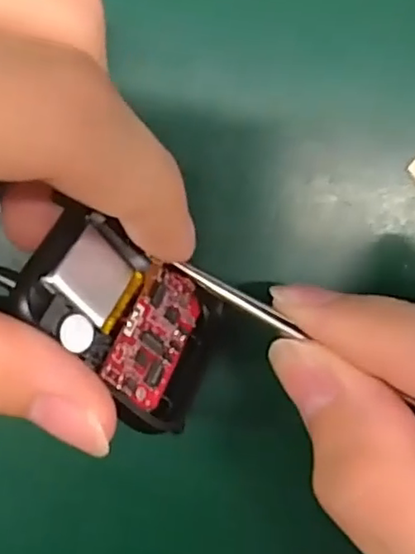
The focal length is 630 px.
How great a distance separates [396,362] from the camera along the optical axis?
4.49 inches

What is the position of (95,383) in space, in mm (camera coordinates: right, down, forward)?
(-20, 19, 109)

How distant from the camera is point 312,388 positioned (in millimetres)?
124

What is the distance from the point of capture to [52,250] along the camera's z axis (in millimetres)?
116

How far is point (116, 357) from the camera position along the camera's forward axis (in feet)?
0.40

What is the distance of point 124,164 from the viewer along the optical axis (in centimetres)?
9.5

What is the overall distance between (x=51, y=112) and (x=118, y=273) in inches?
2.06

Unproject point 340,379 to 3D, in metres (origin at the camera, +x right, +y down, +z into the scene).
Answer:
(0.024, 0.019, 0.120)

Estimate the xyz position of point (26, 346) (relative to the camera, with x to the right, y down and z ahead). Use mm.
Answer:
(-30, 12, 102)

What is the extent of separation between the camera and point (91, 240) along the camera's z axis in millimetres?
124

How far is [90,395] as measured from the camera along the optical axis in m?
0.11

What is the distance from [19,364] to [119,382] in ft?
0.08

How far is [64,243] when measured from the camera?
4.66 inches

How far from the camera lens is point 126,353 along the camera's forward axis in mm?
123
